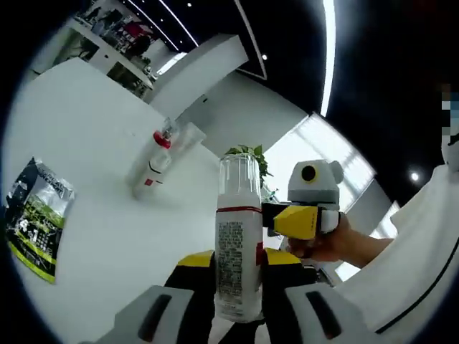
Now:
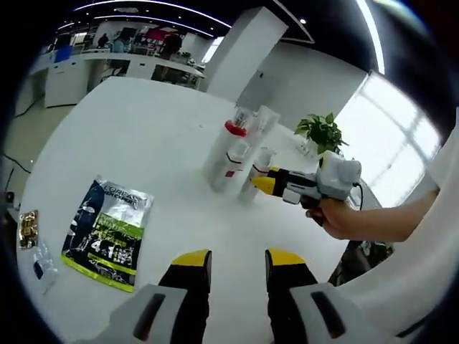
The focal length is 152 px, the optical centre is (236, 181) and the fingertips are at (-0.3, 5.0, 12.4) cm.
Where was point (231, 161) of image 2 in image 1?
[151, 170]
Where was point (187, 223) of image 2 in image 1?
[104, 222]
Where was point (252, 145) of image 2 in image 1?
[173, 158]
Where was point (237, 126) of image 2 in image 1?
[163, 137]
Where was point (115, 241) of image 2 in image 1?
[40, 225]
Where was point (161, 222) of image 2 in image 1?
[82, 216]
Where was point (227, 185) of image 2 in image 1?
[145, 194]
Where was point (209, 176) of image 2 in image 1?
[130, 182]
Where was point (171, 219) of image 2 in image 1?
[90, 215]
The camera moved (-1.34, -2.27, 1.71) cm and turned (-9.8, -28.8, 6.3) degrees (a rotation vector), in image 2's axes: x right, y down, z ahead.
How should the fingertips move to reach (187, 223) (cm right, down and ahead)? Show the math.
Same point in image 1: (104, 222)
Lens distortion: too large to triangulate
Estimated depth ≈ 22.8 cm
Right of the camera ≈ -7.8 cm
Down from the camera ≈ 6.6 cm
Offset = (right, down, depth) − fingertips = (-7.8, 6.6, 22.8) − (-0.3, 5.0, 12.4) = (-7.5, 1.6, 10.4) cm
Between the fingers? no
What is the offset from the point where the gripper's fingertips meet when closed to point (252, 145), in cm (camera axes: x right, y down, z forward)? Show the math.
Same point in image 1: (173, 158)
Lens distortion: small
Corrected for the turn = (173, 158) rotated by (9.8, 28.8, -6.3) degrees = (249, 136)
Disparity in y = 136 − 145 = -9 px, too small to triangulate
Estimated depth ≈ 30.1 cm
Right of the camera ≈ 3.4 cm
Down from the camera ≈ -7.3 cm
Offset = (right, down, depth) − fingertips = (3.4, -7.3, 30.1) − (-0.3, 5.0, 12.4) = (3.7, -12.3, 17.7) cm
Between the fingers? no
